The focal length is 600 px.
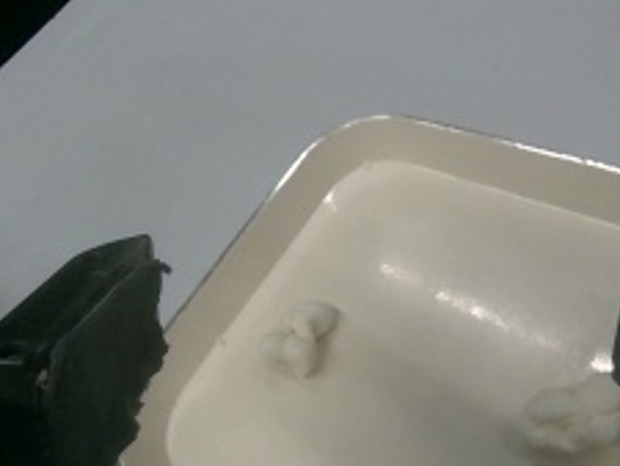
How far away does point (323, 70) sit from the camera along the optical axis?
0.925ft

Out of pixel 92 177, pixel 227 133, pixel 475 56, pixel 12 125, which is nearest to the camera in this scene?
pixel 475 56

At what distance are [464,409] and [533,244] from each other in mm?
57

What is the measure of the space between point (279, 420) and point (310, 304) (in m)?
0.039

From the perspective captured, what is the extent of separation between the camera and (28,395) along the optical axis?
6.2 centimetres

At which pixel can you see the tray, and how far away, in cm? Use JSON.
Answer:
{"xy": [296, 186], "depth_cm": 22.4}

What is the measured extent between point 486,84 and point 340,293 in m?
0.104

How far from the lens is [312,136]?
0.258 meters

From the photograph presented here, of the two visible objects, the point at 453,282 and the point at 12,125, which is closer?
the point at 453,282

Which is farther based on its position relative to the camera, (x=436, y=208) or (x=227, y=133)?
(x=227, y=133)

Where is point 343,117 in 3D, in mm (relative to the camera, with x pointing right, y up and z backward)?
(15, 50, -258)

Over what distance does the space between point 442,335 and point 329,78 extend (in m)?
0.144

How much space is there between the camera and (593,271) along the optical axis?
172 millimetres

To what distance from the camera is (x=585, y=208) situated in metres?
0.181

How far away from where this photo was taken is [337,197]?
0.753 ft

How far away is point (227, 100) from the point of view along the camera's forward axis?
300 millimetres

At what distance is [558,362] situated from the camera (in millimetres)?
162

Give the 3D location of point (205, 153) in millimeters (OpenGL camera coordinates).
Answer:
(-49, 37, -282)
